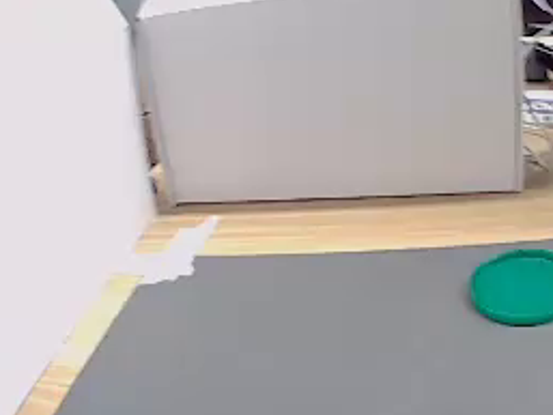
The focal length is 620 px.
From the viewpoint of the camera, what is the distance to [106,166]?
0.508 metres

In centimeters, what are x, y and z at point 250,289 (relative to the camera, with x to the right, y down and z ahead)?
(-1.9, 6.1, 45.5)

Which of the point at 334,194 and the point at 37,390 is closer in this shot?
the point at 37,390

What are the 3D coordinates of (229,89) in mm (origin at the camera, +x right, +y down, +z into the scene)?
(-43, -105, 543)

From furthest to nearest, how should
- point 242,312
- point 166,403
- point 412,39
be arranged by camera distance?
point 412,39 > point 242,312 > point 166,403

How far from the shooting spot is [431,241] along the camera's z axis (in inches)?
18.74

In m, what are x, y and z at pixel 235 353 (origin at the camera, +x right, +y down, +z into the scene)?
(-0.027, 0.095, 0.386)

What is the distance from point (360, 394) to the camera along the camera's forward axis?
1.093 feet

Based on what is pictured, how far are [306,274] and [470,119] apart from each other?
0.639 ft

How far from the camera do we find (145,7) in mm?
532

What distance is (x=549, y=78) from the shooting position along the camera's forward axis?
829 mm

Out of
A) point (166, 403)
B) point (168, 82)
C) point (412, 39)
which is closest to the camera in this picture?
point (166, 403)

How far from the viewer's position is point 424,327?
37.8 centimetres

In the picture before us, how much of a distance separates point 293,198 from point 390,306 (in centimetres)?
20.2

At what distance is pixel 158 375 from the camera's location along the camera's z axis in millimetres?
376

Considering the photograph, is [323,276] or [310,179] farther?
[310,179]

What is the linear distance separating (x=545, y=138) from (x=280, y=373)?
0.434 meters

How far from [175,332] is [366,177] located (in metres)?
0.235

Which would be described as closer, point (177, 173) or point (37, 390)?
point (37, 390)

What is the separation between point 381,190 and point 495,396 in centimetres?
28.3

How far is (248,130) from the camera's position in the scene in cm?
55.9

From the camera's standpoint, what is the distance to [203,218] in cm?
58.3

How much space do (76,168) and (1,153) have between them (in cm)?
10.2
